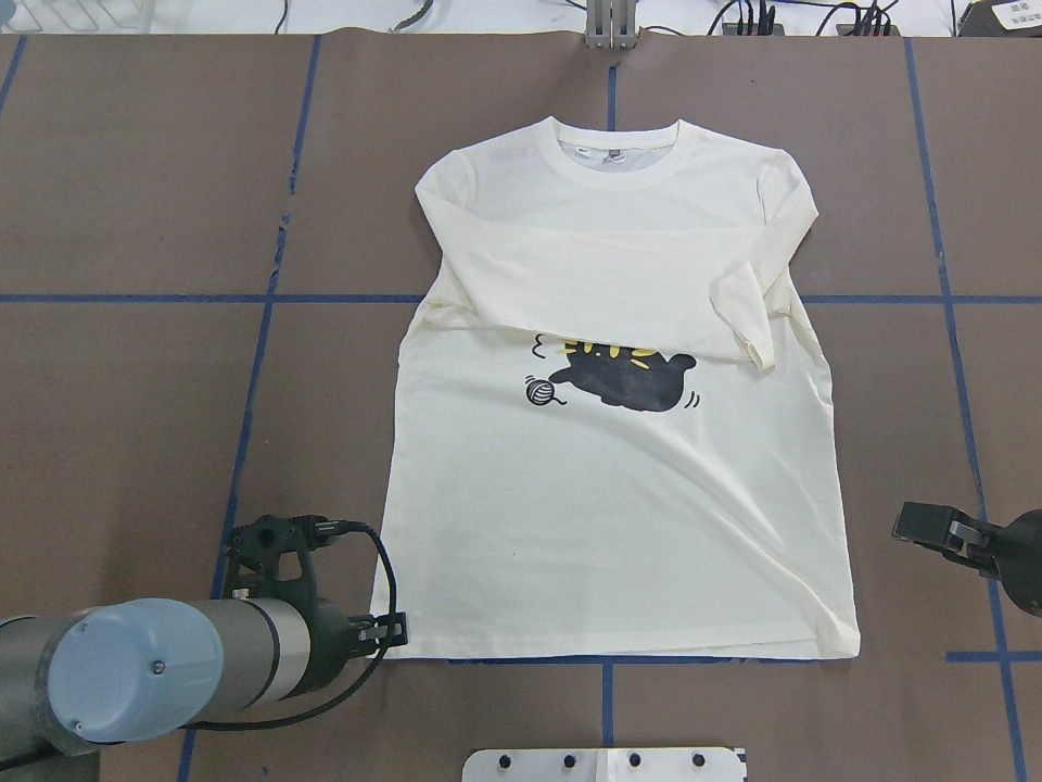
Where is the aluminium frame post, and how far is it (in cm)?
(610, 24), 99.1 cm
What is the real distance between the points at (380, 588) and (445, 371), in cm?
24.1
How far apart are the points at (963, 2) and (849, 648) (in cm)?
101.8
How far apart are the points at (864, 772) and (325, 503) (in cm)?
60.7
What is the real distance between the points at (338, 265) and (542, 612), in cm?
47.5
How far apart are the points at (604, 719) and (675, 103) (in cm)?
75.0
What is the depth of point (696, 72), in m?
1.02
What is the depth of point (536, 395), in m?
0.85
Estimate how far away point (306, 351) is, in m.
0.87
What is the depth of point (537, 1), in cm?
120.3
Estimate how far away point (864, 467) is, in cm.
82.7
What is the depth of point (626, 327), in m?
0.88
